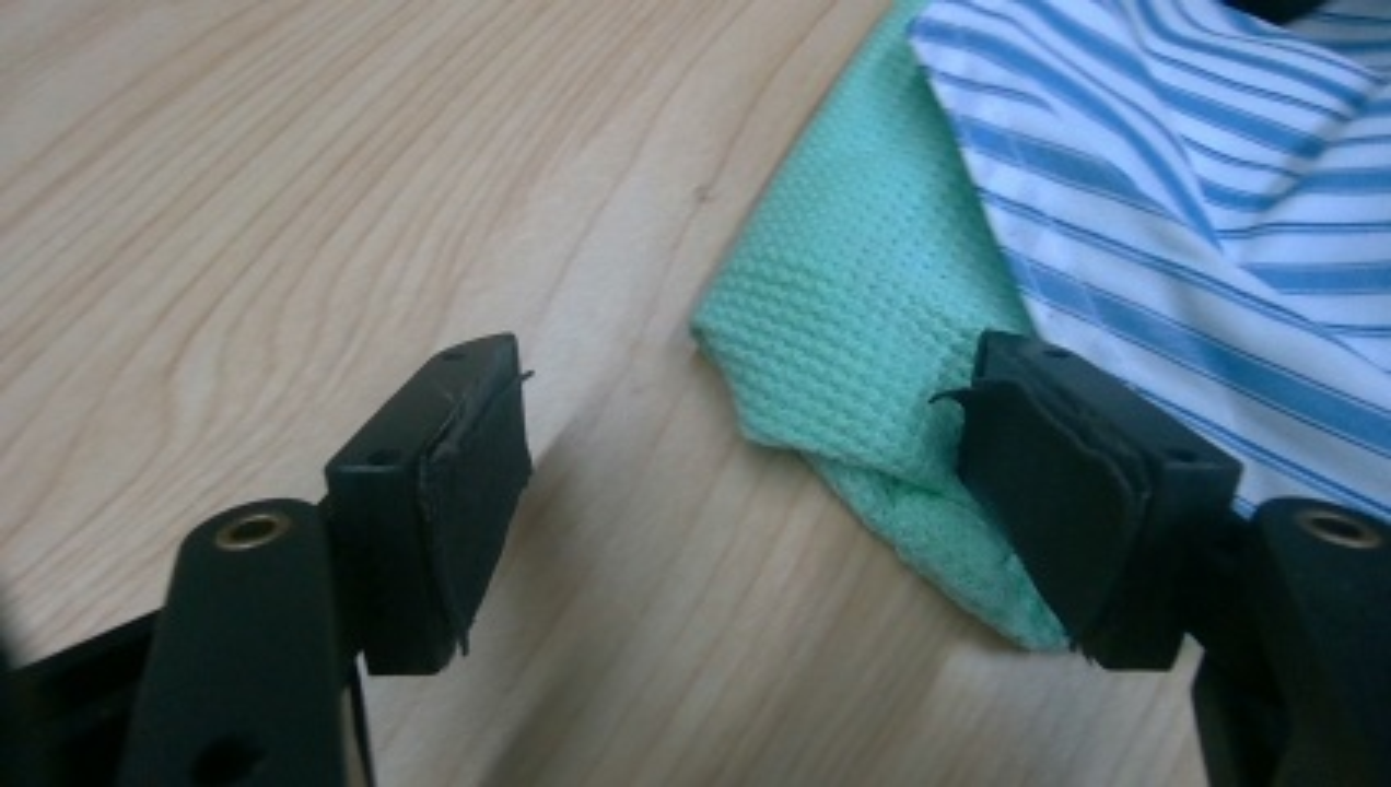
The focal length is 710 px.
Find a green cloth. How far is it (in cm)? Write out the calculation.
Position in the image: (854, 329)
Endpoints: (736, 403), (1023, 311)
Span in the image = √((1023 − 736)² + (403 − 311)²) = 301 px
Actual span ≈ 4.3 cm
Depth = focal length × actual span ÷ span in the image = 710 × 4.3 ÷ 301 = 10.1 cm
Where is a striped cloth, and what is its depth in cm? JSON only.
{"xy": [1182, 198], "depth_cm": 10.9}
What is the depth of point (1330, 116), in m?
0.12
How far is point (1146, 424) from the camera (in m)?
0.07
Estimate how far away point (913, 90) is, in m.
0.12
